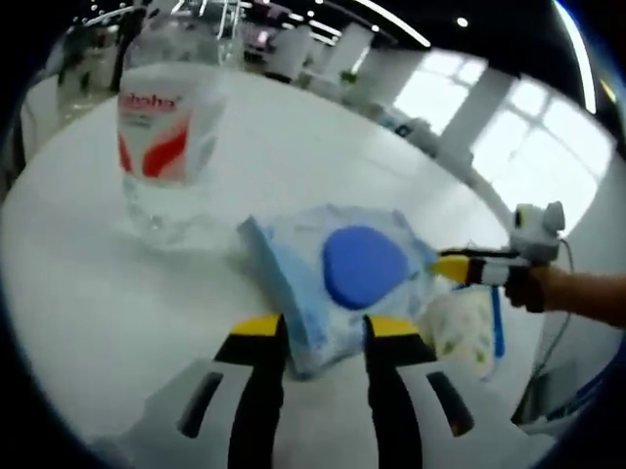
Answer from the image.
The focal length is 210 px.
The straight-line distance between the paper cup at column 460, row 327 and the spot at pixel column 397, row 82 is 5303 mm.
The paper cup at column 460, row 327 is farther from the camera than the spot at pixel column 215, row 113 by 55 mm.
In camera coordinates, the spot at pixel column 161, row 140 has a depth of 60 mm.
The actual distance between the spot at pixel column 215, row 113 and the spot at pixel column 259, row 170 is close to 149 mm.
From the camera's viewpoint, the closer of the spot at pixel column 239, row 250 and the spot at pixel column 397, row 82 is the spot at pixel column 239, row 250.
